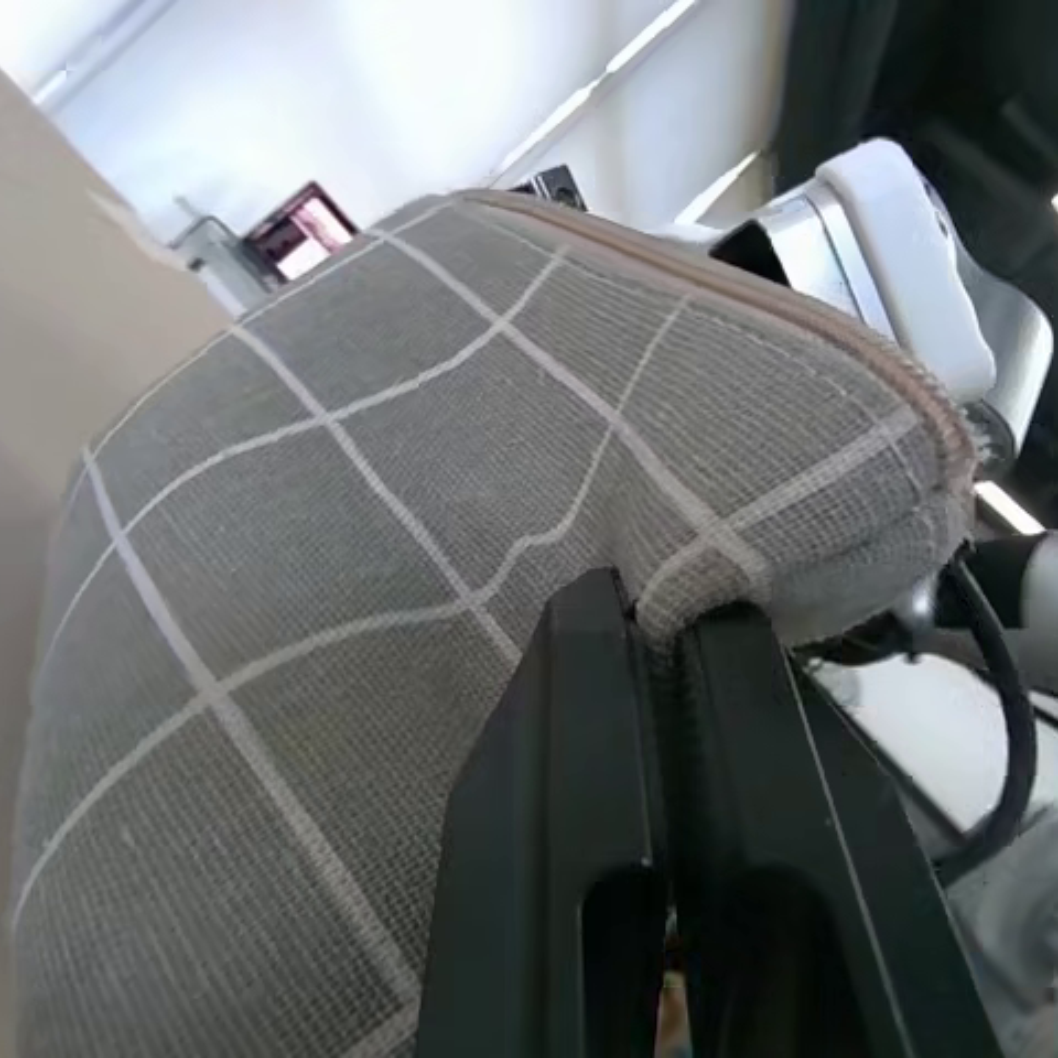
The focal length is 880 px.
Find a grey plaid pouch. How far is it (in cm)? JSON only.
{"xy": [519, 395], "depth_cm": 13.2}
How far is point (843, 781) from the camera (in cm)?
6.6
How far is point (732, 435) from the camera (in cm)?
9.2
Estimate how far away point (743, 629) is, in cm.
7.7
